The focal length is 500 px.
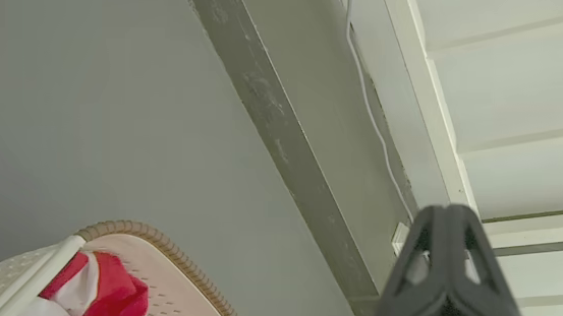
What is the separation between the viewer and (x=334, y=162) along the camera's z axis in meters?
0.86

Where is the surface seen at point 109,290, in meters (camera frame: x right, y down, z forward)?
(-0.142, 0.113, 0.470)

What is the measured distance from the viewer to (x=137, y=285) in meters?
0.50

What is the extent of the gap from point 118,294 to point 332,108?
1.662ft

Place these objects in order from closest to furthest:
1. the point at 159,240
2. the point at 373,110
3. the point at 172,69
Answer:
the point at 159,240
the point at 172,69
the point at 373,110

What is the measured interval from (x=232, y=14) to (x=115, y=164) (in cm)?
26.6

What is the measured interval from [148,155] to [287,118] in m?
0.23

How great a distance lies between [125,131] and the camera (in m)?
0.63

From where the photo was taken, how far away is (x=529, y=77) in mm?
908

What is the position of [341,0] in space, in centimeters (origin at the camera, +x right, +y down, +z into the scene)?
(11.6, -30.6, 99.2)

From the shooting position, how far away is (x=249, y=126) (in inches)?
31.93

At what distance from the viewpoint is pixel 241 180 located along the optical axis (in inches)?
30.43

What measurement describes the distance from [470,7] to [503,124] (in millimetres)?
238

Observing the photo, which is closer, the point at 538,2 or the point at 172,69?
the point at 172,69

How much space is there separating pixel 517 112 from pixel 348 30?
37.1cm

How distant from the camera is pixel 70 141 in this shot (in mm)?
573

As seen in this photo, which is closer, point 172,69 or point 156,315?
point 156,315

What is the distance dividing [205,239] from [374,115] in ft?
1.61

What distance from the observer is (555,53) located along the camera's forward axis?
34.04 inches

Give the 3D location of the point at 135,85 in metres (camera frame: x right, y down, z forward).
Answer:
(-0.162, -0.083, 0.653)

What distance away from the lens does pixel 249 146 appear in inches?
31.61

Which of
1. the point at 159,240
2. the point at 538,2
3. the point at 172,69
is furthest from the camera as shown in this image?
the point at 538,2
